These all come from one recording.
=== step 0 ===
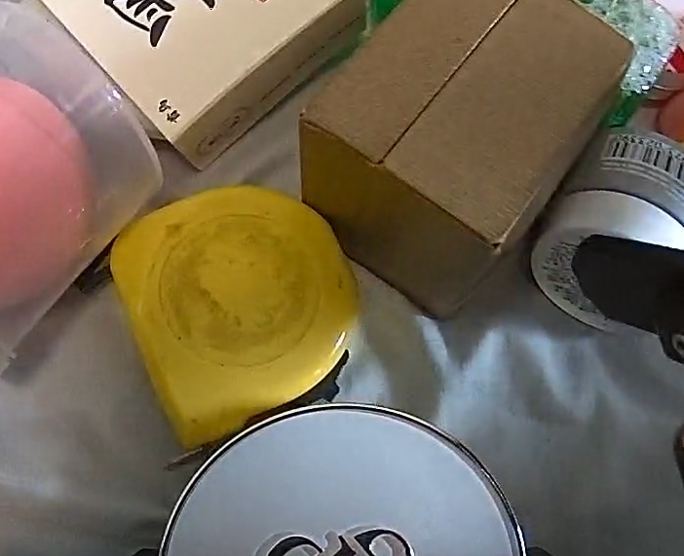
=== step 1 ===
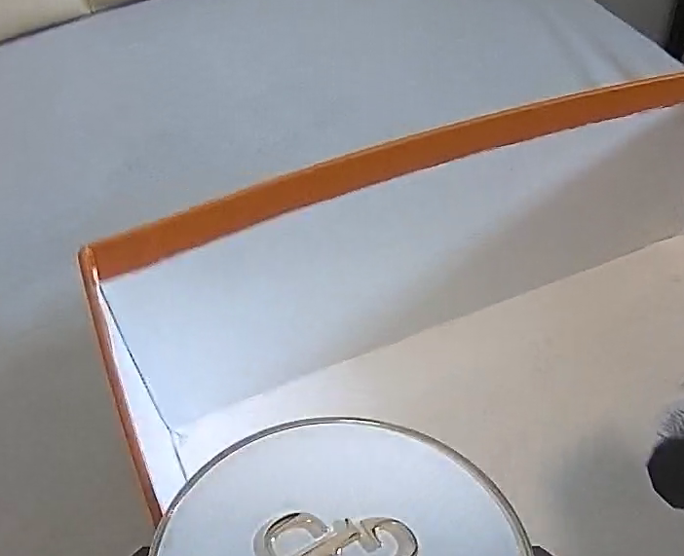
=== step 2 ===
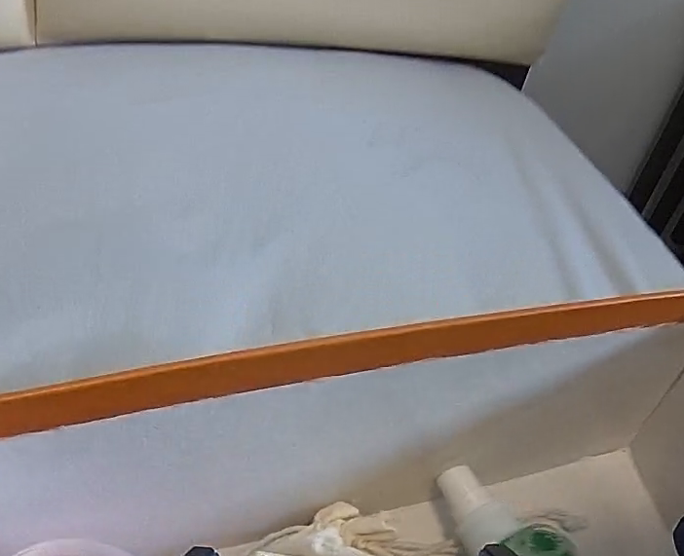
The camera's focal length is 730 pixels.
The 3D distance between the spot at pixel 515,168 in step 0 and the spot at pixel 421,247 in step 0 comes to 26 millimeters.
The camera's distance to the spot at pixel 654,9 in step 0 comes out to 156 millimeters.
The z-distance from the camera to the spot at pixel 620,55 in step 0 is 135 millimeters.
